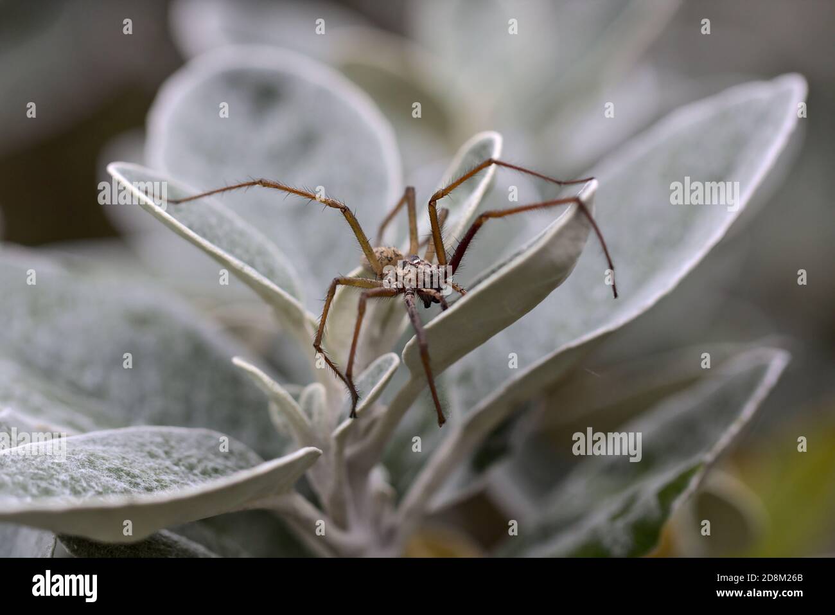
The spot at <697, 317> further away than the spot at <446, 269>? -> yes
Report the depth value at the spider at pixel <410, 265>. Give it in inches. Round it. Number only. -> 6
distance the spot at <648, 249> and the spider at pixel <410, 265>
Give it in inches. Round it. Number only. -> 1
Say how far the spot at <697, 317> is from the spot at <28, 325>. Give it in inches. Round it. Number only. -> 4
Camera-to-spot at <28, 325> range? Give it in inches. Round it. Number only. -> 5
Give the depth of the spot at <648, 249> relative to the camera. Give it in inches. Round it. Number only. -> 5
